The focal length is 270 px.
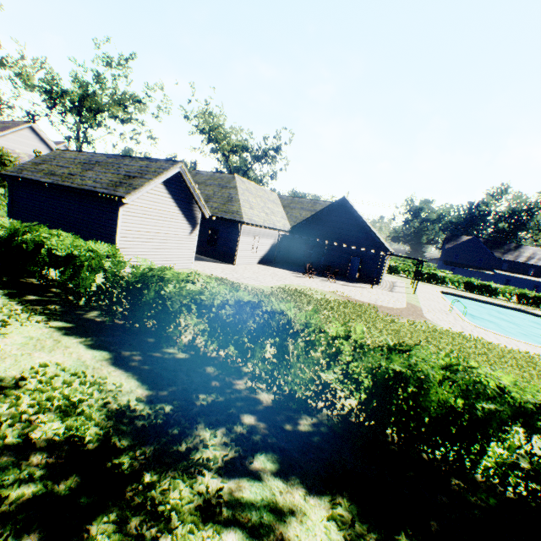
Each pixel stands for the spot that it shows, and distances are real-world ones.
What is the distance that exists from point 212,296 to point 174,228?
10.3 metres

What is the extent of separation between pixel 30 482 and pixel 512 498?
6600 millimetres

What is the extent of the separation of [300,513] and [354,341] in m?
2.49

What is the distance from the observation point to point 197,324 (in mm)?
6930

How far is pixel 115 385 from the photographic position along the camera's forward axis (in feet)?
15.8

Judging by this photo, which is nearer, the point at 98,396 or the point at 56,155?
the point at 98,396

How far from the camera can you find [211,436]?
411 cm

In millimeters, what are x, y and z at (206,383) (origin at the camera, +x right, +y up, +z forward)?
(-1311, -2317, 5555)

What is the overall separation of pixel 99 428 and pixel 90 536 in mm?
1506

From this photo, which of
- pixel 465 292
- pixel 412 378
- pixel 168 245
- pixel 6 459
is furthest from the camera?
pixel 465 292

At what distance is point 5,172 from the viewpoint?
1595cm

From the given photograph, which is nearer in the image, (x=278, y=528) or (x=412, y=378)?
(x=278, y=528)

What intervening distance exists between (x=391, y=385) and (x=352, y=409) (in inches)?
34.8

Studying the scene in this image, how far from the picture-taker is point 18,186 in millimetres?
15695

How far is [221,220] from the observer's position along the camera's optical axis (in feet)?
69.4

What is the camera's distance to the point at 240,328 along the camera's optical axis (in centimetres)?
550

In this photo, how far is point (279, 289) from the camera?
15.8 metres

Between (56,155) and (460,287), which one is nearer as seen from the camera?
(56,155)

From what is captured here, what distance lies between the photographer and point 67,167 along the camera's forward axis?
49.8 feet

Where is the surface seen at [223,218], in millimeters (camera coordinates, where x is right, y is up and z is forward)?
(-3694, 4093, 21297)

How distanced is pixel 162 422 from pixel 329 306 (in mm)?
10896

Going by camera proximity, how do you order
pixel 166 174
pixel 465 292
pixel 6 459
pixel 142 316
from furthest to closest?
pixel 465 292
pixel 166 174
pixel 142 316
pixel 6 459

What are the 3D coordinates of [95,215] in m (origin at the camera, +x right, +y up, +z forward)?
(-8.17, 2.59, 12.66)
